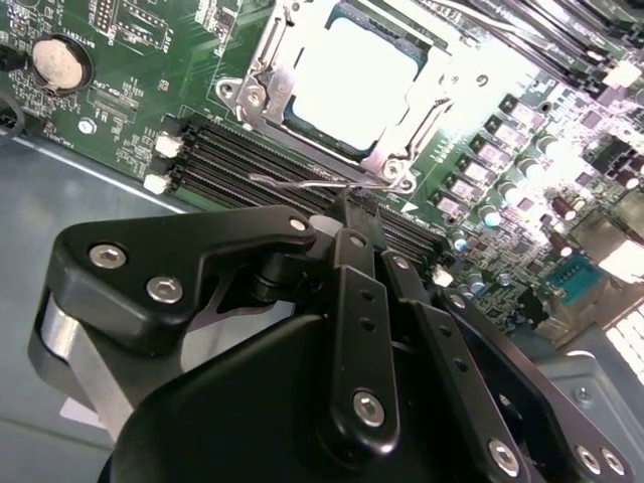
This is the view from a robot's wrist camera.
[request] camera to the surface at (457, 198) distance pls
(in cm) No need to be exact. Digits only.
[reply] 20
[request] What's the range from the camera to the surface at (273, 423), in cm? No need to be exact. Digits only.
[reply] 6
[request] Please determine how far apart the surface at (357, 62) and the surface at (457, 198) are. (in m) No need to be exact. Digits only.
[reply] 0.08
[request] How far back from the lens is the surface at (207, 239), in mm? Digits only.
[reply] 89
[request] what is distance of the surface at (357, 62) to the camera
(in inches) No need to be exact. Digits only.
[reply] 6
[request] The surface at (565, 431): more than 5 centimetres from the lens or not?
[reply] Yes
